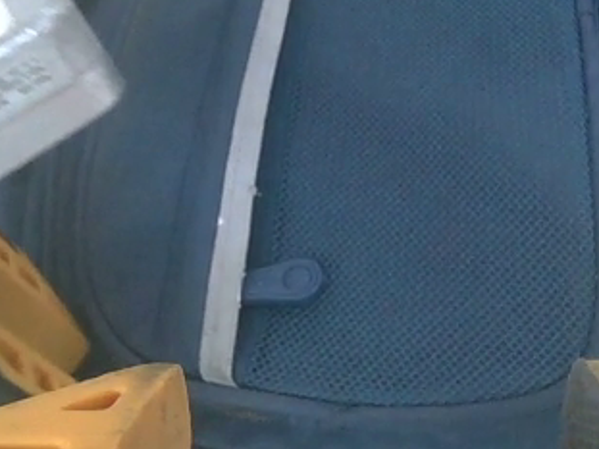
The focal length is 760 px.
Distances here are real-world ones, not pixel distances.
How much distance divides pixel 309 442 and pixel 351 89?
0.343ft

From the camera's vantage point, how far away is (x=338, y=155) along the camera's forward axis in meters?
0.228

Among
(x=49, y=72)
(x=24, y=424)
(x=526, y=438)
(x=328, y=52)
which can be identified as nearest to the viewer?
(x=24, y=424)

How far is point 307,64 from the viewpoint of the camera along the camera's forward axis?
248 millimetres

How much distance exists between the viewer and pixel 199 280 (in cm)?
22.2

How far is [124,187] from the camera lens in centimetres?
24.6

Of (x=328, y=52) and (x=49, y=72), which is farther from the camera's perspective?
(x=328, y=52)

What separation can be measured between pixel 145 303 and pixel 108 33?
0.384 feet

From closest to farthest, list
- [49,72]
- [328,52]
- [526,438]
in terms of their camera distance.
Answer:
[49,72] → [526,438] → [328,52]

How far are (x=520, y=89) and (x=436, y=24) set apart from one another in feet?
0.131

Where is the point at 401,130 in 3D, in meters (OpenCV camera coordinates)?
(0.031, -0.028, 0.225)

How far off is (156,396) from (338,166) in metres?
0.146

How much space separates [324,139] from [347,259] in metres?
0.039

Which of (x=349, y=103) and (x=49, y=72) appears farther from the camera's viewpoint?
(x=349, y=103)

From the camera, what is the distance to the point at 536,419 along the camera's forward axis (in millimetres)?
192

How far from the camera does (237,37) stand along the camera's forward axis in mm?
255

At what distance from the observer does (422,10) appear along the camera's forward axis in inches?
9.74

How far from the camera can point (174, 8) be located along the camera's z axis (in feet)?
0.899

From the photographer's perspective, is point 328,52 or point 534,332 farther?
point 328,52

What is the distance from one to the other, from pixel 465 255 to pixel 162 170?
100 mm

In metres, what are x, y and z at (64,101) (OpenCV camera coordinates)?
(-0.046, -0.024, 0.152)

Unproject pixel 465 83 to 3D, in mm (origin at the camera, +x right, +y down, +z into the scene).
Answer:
(51, -43, 228)

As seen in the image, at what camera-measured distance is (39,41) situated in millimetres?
141
